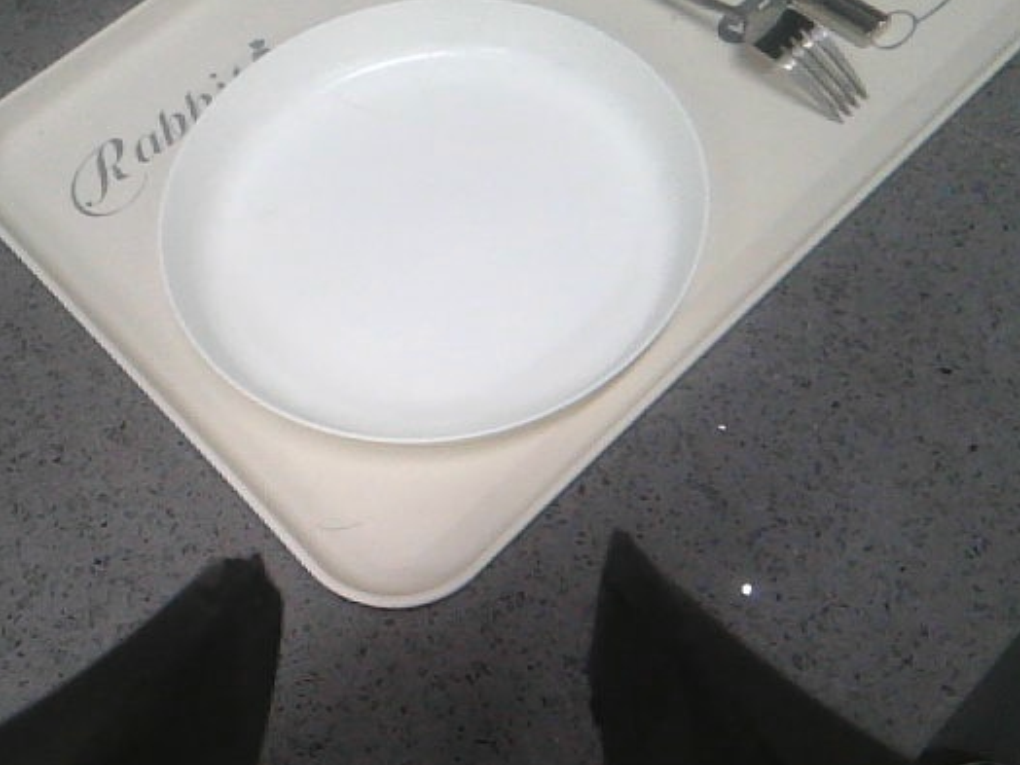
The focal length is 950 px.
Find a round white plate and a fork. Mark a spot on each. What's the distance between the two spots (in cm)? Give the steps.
Round white plate: at (437, 209), depth ≈ 34.2 cm
Fork: at (765, 22), depth ≈ 36.6 cm
Difference across the image ≈ 14.6 cm
Depth difference = 36.6 − 34.2 = 2.4 cm
Straight-line distance = √(difference across the image² + depth difference²) = √(14.6² + 2.4²) = 14.8 cm
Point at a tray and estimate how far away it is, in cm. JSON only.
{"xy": [65, 164], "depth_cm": 37.3}
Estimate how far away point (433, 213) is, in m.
0.341
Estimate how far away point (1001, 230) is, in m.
0.316
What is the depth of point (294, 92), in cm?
36.2
